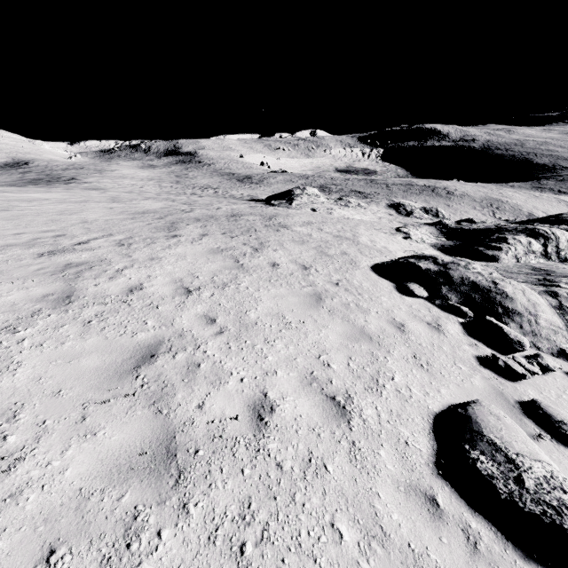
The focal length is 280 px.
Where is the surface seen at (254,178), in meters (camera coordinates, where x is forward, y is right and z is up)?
(74.38, -7.79, 27.54)

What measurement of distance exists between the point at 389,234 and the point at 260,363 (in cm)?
1891

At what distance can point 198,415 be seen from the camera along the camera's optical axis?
135 inches

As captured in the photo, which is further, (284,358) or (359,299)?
(359,299)

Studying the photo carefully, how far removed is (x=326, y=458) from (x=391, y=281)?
7433 mm

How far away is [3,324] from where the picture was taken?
4422 mm

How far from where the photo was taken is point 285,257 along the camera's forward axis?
32.6 ft

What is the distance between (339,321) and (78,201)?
18.3 metres

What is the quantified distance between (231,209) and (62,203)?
34.1ft

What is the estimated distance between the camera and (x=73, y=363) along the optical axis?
3896 millimetres

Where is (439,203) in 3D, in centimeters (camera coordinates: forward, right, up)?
(4156, 2279, 1175)

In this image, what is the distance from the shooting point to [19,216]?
1124 centimetres

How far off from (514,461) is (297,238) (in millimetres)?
11025

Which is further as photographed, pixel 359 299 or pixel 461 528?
pixel 359 299

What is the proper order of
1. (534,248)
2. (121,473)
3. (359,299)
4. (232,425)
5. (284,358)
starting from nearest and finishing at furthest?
(121,473), (232,425), (284,358), (359,299), (534,248)

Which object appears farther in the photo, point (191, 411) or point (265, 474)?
point (191, 411)

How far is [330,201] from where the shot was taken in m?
34.8

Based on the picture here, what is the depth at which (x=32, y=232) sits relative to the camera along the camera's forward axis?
9086 mm

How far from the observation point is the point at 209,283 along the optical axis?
6969 mm

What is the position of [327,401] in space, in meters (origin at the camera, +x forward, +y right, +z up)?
(4.00, 0.62, -1.66)

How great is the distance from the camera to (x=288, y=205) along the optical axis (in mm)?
28281

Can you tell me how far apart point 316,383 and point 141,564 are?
2.71 metres

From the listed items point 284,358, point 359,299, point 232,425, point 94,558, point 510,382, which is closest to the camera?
point 94,558
